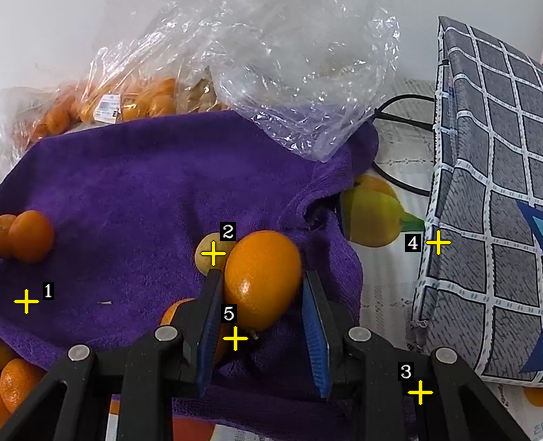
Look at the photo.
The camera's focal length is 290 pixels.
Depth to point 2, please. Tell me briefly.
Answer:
Close to 14.8 centimetres.
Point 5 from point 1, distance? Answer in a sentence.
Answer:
That's roughly 16.5 centimetres.
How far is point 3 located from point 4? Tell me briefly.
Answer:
Just about 9.8 centimetres.
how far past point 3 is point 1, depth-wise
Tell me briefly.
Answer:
8.7 centimetres, approximately.
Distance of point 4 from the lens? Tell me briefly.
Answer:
Close to 14.3 centimetres.
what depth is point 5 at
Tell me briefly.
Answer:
Roughly 12.9 centimetres.
